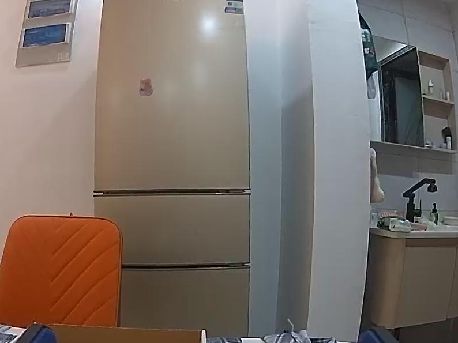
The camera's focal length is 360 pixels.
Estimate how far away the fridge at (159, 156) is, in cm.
120.2
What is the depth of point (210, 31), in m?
1.111
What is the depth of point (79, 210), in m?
1.646
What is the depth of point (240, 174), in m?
1.159
